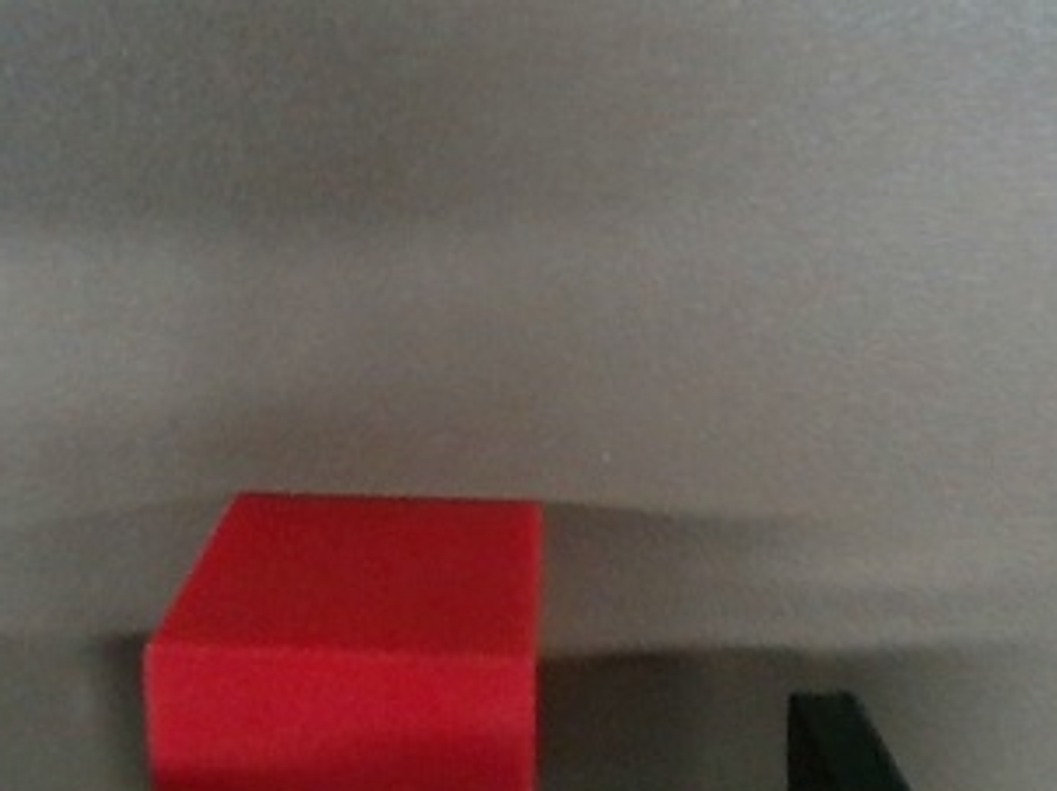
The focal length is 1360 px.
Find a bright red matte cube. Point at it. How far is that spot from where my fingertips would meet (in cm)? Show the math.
Where the fingertips would meet: pixel (392, 722), depth ≈ 16.4 cm
Bright red matte cube: pixel (344, 645), depth ≈ 12.1 cm
Forward = object depth - fingertip depth = 12.1 - 16.4 = -4.3 cm
Right of the fingertips ≈ -0.1 cm
Down from the fingertips ≈ -2.2 cm
Total distance = sqrt(forward^2 + right^2 + down^2) = sqrt((-4.3)^2 + (-0.1)^2 + (-2.2)^2) = 4.8 cm
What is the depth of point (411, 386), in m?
0.145
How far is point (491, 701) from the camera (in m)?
0.120
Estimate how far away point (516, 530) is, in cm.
14.2
